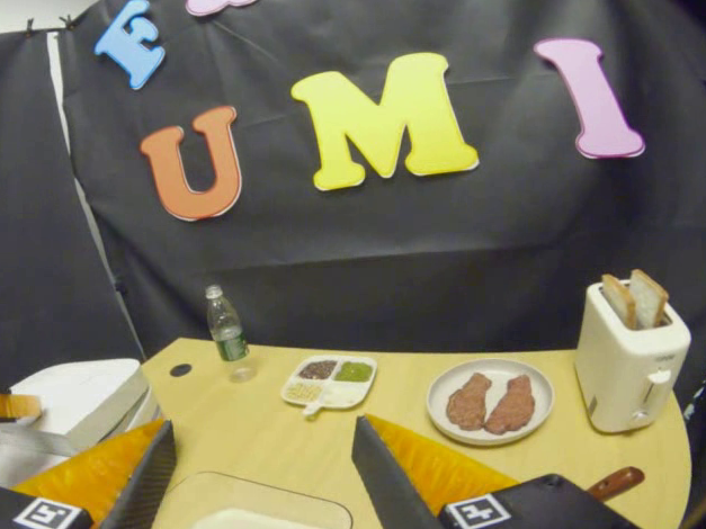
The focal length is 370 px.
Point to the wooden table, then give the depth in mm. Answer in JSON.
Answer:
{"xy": [251, 412], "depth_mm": 562}

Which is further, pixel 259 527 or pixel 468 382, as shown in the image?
pixel 468 382

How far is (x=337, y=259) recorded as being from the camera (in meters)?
0.803

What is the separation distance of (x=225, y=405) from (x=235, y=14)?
1.040 metres

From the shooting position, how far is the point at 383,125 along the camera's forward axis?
2.338 feet

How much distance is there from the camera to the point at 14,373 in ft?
2.581

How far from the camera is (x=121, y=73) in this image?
2.437ft

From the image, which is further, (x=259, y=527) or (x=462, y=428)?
(x=462, y=428)

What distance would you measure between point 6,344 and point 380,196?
4.255ft

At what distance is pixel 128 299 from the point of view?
97.3 centimetres

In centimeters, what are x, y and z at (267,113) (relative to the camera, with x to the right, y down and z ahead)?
(-17.8, -40.5, 75.9)

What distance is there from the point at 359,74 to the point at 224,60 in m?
0.342

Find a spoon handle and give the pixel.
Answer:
(617,483)

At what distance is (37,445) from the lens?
0.806 feet

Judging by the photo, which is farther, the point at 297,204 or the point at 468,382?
the point at 297,204

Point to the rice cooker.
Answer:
[82, 397]

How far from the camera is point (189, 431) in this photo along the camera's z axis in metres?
0.509

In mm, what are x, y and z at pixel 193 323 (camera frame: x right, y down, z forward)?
(-455, 194, 948)

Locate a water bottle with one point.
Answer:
(228, 323)

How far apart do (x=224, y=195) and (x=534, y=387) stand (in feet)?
2.636

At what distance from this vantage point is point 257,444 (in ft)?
1.569
